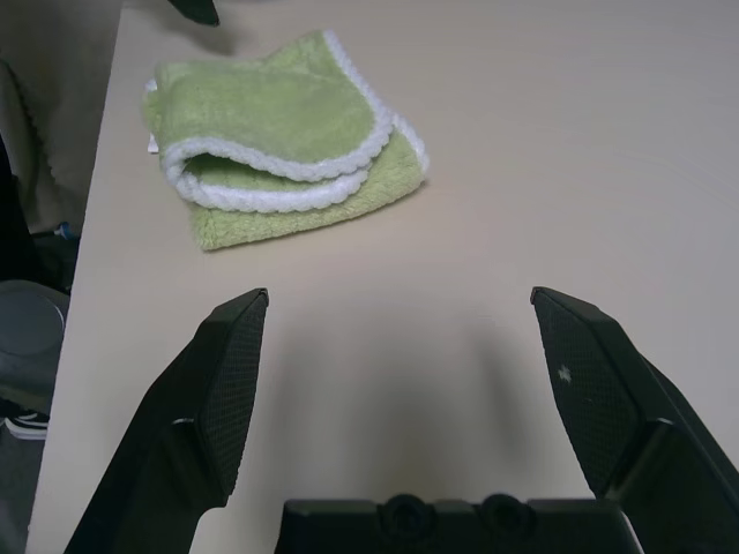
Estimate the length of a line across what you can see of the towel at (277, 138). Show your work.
Physical size ≈ 12.3 cm
Edge pixels: (161, 162), (395, 114)
Apparent size = sqrt((395 - 161)^2 + (162 - 114)^2) = 239 px
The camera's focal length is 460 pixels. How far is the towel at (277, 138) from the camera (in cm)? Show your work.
Distance = focal length * physical size / apparent size = 460 * 12.3 / 239 = 23.7 cm
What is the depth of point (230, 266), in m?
0.220
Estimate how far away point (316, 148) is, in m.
0.228
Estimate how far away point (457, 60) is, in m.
0.353
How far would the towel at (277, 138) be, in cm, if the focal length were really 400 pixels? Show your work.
Distance = focal length * physical size / apparent size = 400 * 12.3 / 239 = 20.6 cm
